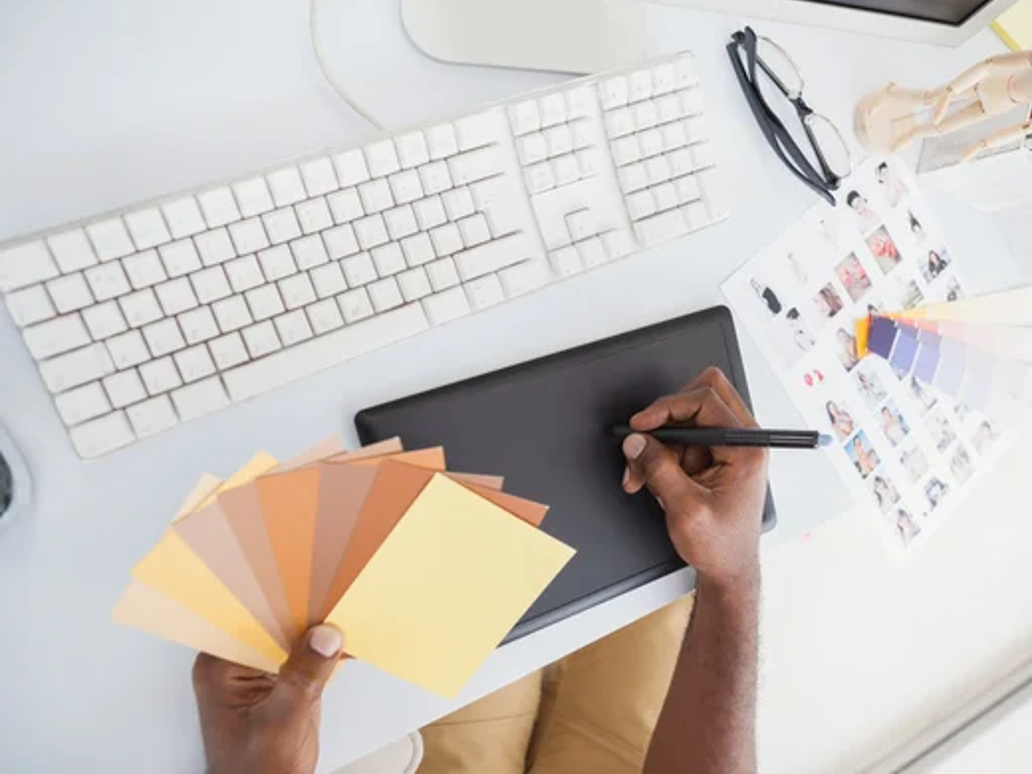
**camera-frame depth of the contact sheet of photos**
The contact sheet of photos sits about 102.0cm away.

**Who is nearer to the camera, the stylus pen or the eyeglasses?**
I'd say the stylus pen.

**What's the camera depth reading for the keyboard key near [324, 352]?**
Maybe 81.5cm.

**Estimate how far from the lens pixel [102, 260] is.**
It's roughly 76.2cm from the lens.

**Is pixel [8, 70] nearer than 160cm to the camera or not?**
Yes.

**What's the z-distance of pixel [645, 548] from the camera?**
The camera is 91.5cm from pixel [645, 548].

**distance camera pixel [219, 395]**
I'd estimate 79.2cm.

